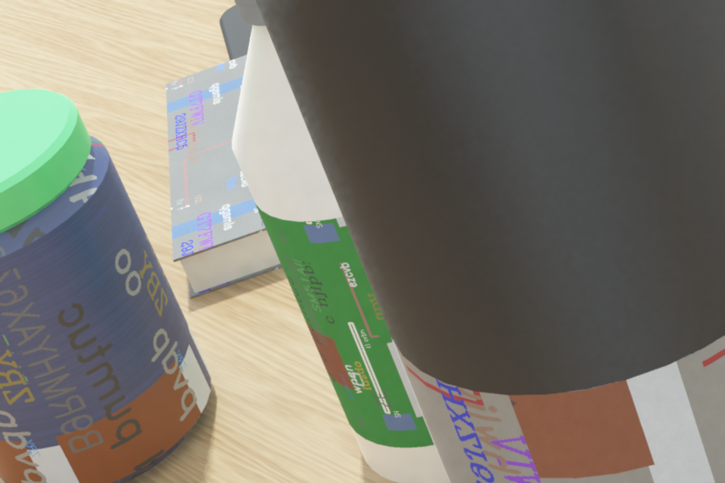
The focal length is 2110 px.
Query: Depth to the surface at [682, 198], please. (in inches) Just the number.
Result: 14.6
Query: Depth to the surface at [60, 250], please. (in inches) Just the number.
Result: 25.3
Query: Depth to the surface at [415, 413], please. (in inches) Just the number.
Result: 24.4
Query: Depth to the surface at [316, 174], please. (in inches) Just the number.
Result: 22.7
Query: Depth to the surface at [128, 407], please. (in inches) Just the number.
Result: 26.5
